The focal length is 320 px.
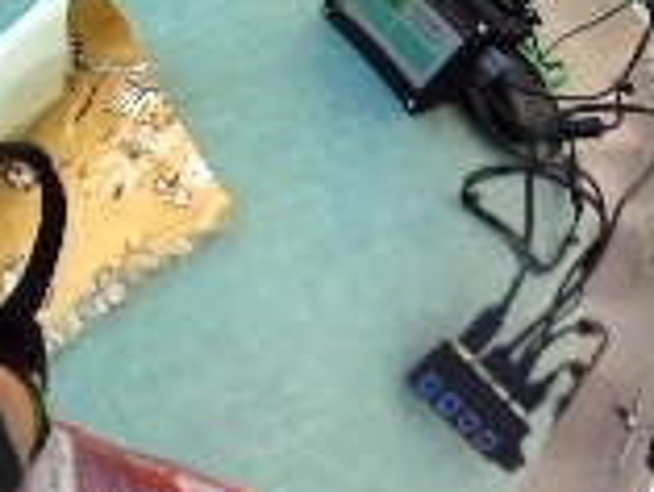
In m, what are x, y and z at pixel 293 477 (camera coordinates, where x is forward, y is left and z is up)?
(0.161, 0.020, -0.143)

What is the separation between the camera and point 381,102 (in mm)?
250

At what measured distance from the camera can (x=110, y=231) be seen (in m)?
0.168

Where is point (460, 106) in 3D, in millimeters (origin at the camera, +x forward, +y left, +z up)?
(269, -118, 130)

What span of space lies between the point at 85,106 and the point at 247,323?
19.9 cm

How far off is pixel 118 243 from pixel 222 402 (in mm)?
115

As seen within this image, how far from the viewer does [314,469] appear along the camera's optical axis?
166 mm

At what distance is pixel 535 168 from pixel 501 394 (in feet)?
0.498

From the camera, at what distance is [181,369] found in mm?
163

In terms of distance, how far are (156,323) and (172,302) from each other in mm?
16

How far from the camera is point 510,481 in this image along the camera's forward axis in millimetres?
199

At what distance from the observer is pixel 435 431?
19.3 cm

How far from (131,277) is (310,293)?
0.109 metres

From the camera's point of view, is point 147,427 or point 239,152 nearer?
point 147,427

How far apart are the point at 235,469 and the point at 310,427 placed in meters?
0.055

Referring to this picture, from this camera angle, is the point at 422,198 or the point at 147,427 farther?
the point at 422,198

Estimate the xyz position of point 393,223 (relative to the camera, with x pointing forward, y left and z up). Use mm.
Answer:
(222, -46, 17)

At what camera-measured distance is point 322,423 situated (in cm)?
17.5

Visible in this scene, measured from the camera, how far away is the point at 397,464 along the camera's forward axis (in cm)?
18.0

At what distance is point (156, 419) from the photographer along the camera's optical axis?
0.495 feet
